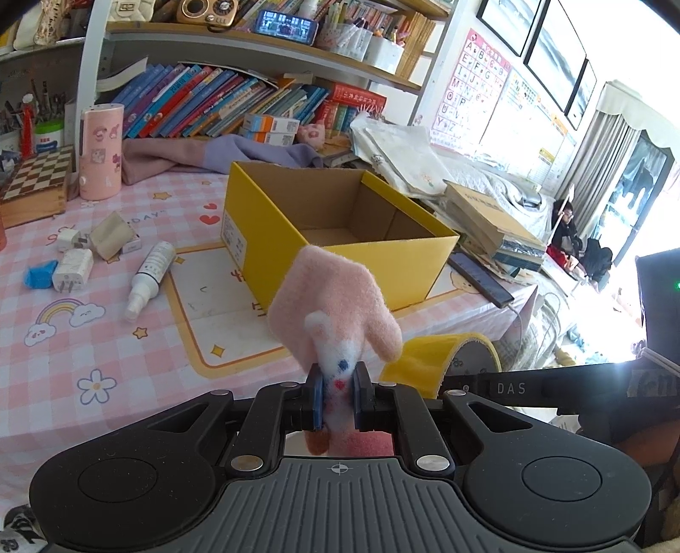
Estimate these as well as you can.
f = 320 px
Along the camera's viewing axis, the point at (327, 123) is 86 cm out.
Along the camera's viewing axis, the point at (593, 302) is 228 cm out.
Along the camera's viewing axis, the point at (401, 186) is 68 cm out.
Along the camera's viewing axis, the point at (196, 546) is 4 cm out.
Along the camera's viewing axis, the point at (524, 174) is 218 cm out.
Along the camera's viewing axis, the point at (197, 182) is 57 cm out.
